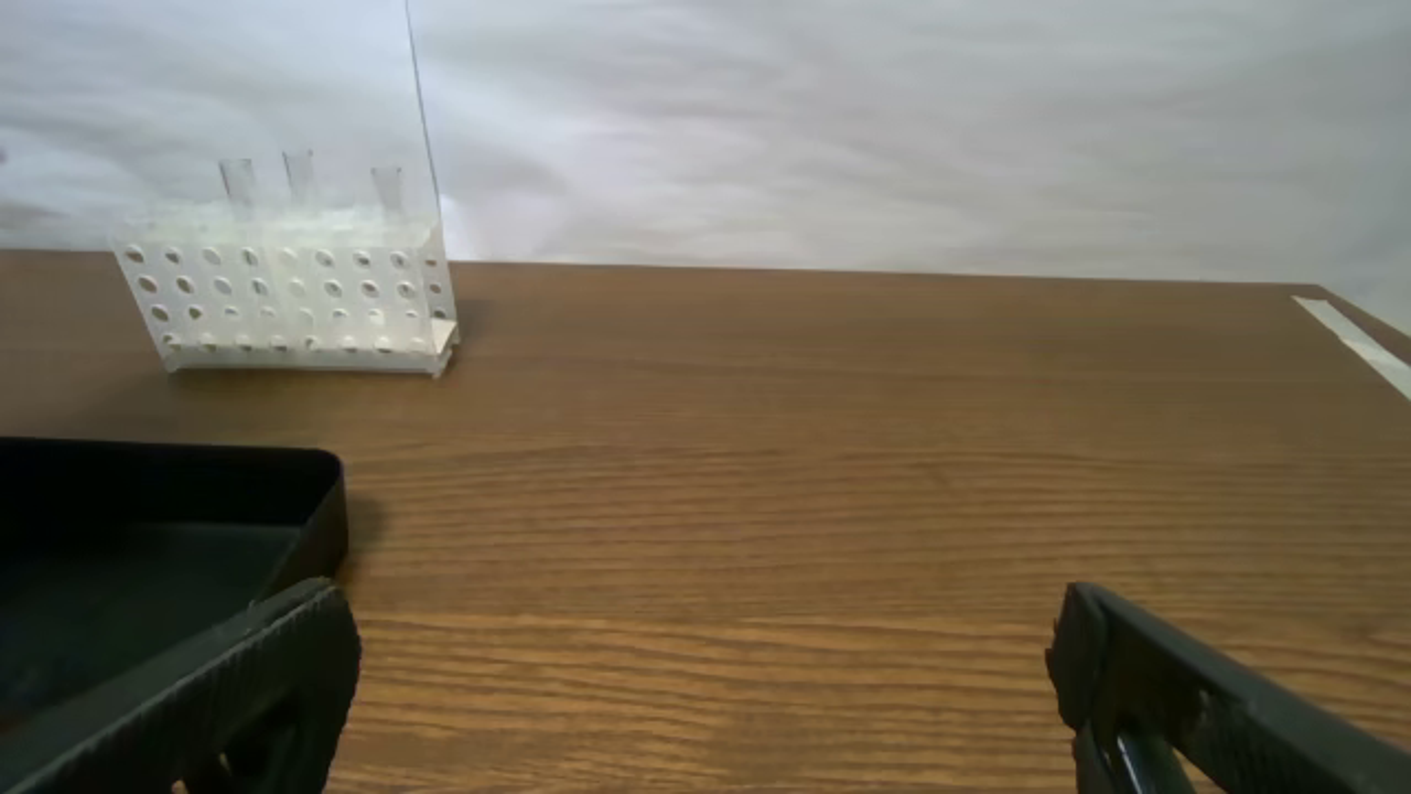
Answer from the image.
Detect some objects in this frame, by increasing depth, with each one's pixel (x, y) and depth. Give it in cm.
black tray: [113, 556], 32.2 cm
white perforated plastic rack: [239, 283], 42.7 cm
clear plastic tube: [237, 173], 56.6 cm
clear plastic tube: [298, 166], 57.3 cm
clear plastic tube: [386, 179], 58.0 cm

